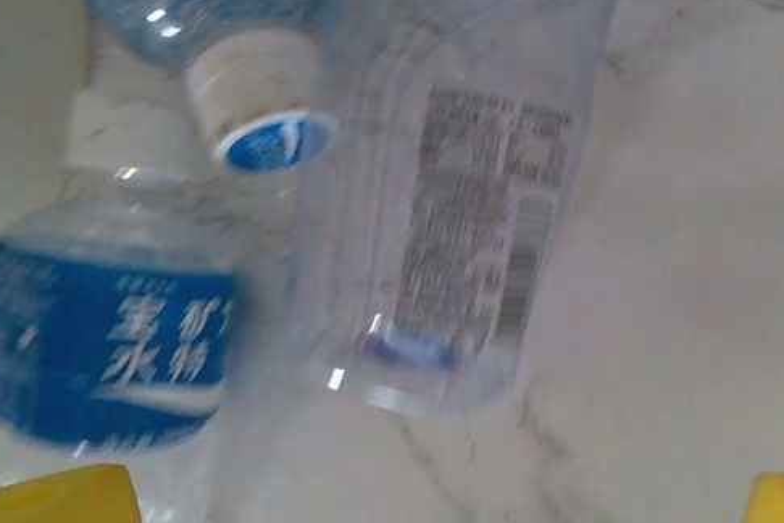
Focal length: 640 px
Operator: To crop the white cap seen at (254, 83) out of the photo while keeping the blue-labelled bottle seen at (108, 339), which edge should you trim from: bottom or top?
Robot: Top
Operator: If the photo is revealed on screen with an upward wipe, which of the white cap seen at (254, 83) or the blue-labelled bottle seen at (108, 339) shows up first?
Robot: The blue-labelled bottle
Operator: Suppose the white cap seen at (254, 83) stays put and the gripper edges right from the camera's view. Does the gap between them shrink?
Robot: No
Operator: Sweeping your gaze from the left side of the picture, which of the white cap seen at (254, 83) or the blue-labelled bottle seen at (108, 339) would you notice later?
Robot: The white cap
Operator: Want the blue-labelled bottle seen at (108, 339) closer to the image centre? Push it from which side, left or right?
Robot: Left
